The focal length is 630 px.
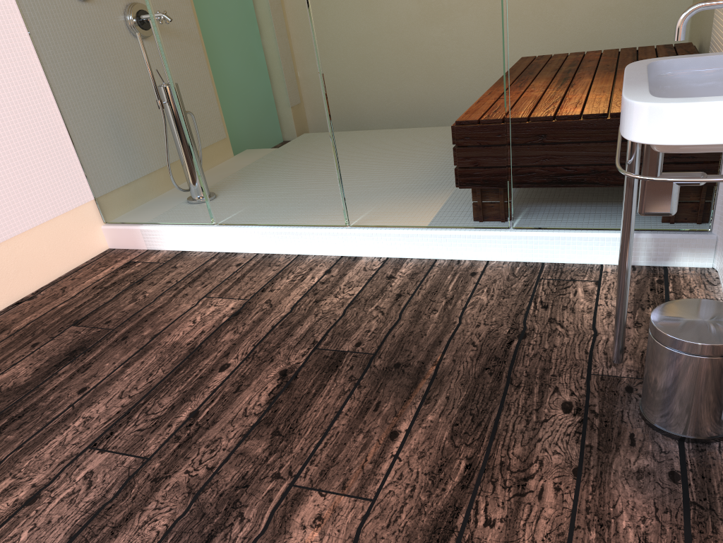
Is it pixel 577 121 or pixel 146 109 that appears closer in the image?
pixel 577 121

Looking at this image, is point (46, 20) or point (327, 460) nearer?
point (327, 460)

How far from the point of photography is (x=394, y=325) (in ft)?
6.99

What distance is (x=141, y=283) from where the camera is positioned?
9.02 feet

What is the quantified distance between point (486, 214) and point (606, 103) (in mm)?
580

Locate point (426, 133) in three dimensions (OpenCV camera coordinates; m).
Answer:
(0.25, -0.61, 2.35)

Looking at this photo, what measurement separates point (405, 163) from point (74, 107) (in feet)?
5.20

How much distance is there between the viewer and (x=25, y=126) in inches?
108

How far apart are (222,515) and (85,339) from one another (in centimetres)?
118

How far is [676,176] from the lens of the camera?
1585 millimetres

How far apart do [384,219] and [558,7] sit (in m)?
1.01

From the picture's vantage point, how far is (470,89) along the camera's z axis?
87.1 inches

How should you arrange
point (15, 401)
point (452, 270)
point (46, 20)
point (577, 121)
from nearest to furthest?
point (15, 401), point (577, 121), point (452, 270), point (46, 20)

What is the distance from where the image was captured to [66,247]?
2.98 metres

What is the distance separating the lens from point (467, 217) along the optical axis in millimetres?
2465

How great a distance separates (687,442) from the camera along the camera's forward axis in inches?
57.8

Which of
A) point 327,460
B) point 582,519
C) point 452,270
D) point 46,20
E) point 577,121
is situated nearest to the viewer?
point 582,519

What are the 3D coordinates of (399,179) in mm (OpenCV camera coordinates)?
(150, -465, 2483)

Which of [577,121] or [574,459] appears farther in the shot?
[577,121]

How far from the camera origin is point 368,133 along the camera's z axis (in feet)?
7.97

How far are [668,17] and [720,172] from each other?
0.54m

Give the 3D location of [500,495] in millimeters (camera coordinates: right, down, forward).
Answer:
(313, 445, 1404)

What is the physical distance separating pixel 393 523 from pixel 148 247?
2.22 m
